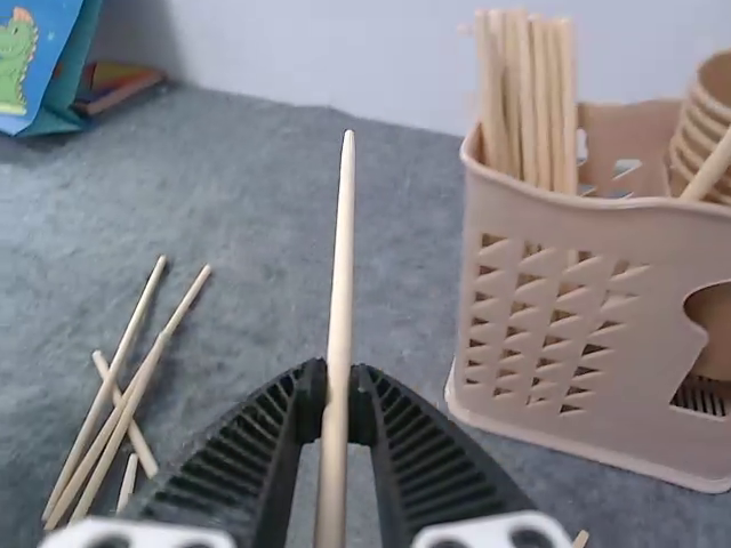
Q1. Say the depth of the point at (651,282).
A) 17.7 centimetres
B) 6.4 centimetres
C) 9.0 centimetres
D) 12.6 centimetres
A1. A

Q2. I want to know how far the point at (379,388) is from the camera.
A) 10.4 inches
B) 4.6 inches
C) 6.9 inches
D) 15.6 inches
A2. B

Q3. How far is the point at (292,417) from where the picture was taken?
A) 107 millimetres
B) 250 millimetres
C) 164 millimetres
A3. A

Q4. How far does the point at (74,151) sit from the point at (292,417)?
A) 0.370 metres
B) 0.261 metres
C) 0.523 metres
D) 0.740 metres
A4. C

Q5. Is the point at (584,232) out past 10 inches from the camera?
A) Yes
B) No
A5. B

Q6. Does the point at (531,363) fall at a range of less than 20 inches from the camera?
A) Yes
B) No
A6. A

